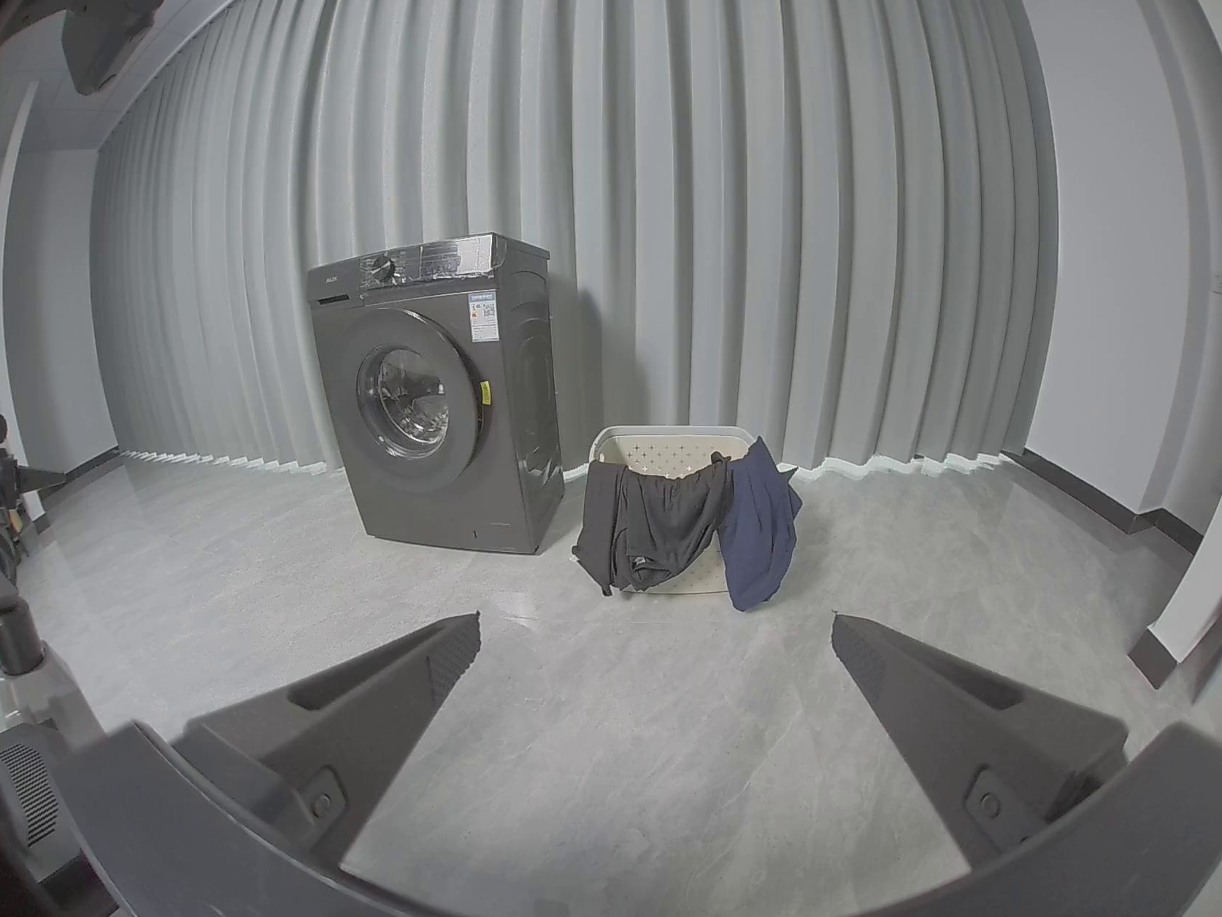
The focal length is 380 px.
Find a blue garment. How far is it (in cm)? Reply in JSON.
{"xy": [756, 528], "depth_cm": 72.4}
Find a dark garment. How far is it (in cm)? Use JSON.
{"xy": [644, 524], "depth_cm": 74.5}
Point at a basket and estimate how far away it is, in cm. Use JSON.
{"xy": [654, 450], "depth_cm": 103.4}
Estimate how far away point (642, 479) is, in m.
0.77
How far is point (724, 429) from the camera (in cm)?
101.5
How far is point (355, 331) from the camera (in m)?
0.81
